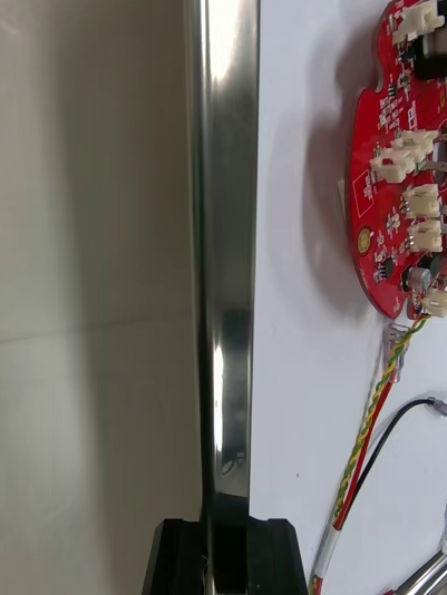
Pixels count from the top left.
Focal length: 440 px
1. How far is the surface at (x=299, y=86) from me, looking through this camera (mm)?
145 mm or so.
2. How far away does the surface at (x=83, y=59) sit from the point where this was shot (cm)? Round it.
Its depth is about 11 cm.
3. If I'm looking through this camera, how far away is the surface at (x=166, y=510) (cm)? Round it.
Estimated at 17 cm.
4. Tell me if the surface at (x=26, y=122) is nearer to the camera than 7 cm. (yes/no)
no
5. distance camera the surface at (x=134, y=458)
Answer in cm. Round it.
Close to 16 cm.
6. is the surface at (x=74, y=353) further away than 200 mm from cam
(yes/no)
no
